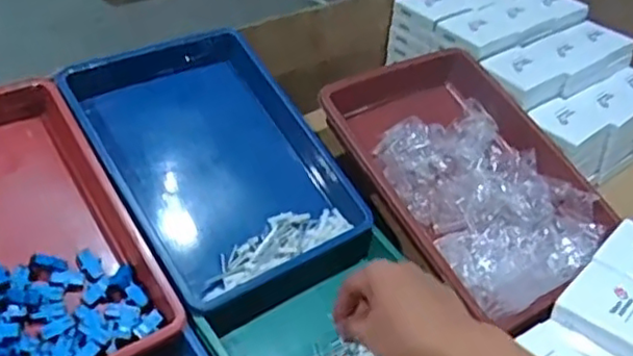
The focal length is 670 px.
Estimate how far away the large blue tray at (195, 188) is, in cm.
75.2
